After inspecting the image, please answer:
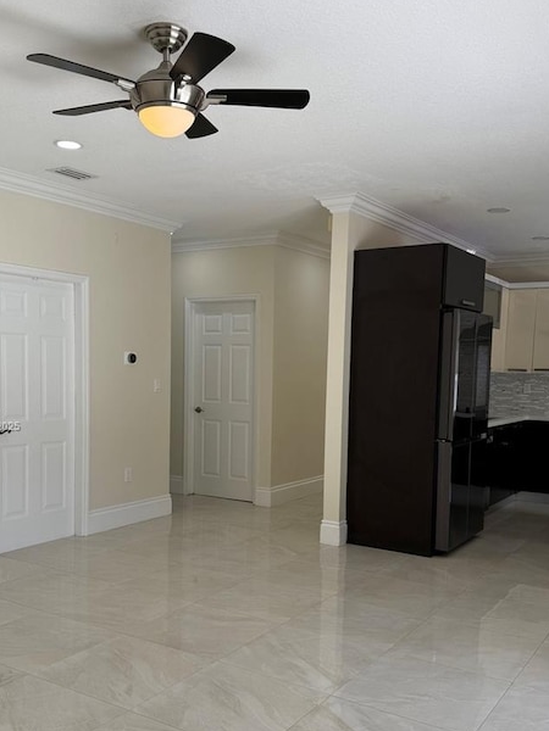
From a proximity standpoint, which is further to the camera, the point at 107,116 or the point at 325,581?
the point at 325,581

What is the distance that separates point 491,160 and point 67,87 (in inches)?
98.6

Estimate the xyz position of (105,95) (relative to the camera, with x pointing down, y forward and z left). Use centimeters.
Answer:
(-132, 364, 83)

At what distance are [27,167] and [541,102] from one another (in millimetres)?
3236

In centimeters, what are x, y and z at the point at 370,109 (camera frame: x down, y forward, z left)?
(-125, 368, -47)

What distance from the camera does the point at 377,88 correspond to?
11.2 ft

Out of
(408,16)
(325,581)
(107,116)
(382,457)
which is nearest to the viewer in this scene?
(408,16)

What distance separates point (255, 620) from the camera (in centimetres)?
394

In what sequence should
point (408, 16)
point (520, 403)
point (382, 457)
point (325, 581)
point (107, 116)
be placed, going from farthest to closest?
point (520, 403)
point (382, 457)
point (325, 581)
point (107, 116)
point (408, 16)

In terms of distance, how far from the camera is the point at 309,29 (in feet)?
9.35

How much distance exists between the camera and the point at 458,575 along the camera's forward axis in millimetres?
4928

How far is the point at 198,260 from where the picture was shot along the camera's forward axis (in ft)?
25.2

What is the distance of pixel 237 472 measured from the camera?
750 centimetres

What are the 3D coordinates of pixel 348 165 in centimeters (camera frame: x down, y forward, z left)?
(-126, 470, -46)

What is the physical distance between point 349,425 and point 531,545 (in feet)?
5.98

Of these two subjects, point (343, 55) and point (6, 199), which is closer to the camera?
point (343, 55)

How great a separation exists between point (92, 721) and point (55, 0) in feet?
8.94

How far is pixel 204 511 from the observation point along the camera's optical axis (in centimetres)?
693

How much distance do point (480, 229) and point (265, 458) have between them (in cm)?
300

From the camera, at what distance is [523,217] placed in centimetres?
627

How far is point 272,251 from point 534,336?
313cm

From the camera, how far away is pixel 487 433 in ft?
20.2

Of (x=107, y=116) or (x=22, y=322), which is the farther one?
(x=22, y=322)
